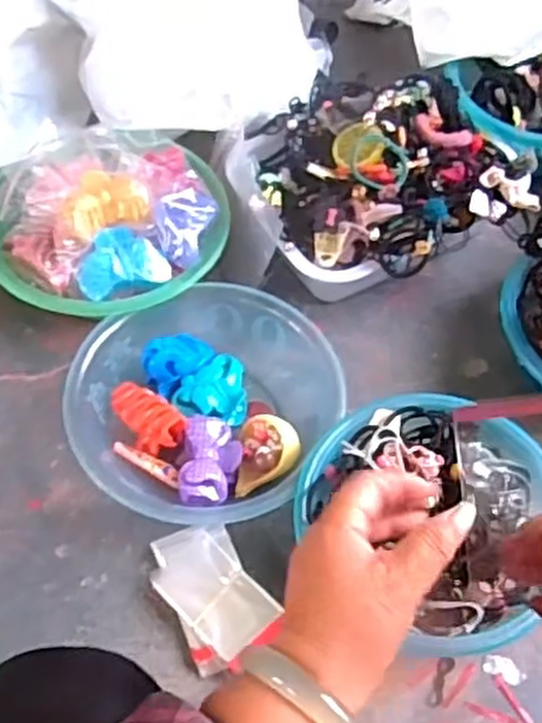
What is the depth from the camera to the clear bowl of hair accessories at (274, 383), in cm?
72.6
